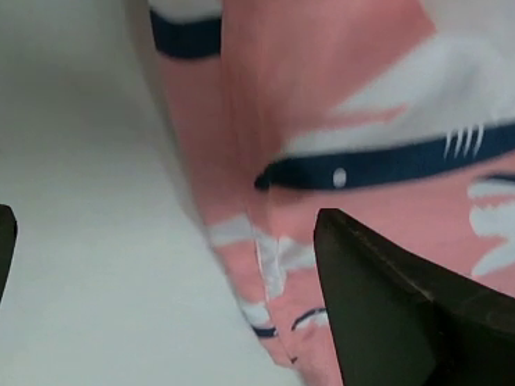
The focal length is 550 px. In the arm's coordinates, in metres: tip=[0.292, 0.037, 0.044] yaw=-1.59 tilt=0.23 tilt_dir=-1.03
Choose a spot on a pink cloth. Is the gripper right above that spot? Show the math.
Pink cloth: pixel (393, 3)
Spot straight below the gripper: (144, 138)
Error right in the picture ≈ 0.066 m
Error up in the picture ≈ 0.046 m
Picture right, in the arm's axes = (cos(yaw), sin(yaw)) = (cos(-1.59), sin(-1.59)) = (-0.019, -1.000)
Picture up, in the arm's axes = (-sin(yaw), cos(yaw)) = (1.000, -0.019)
Move = error right * picture right + error up * picture up = 0.066 * (-0.019, -1.000) + 0.046 * (1.000, -0.019) = (0.045, -0.067) m
New position = tip + move = (0.292, 0.037) + (0.045, -0.067) = (0.337, -0.030) m
Length of the move = sqrt(0.045^2 + (-0.067)^2) = 0.081 m
Lined up (within 0.02 m)? 0.081 >= 0.02, so no
